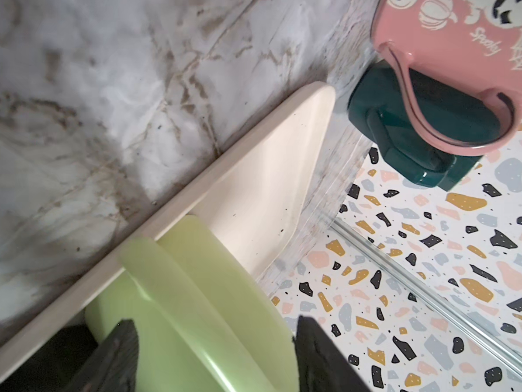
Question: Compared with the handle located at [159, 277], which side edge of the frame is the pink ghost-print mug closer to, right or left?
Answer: Right.

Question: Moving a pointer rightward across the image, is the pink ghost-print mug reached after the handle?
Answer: Yes.

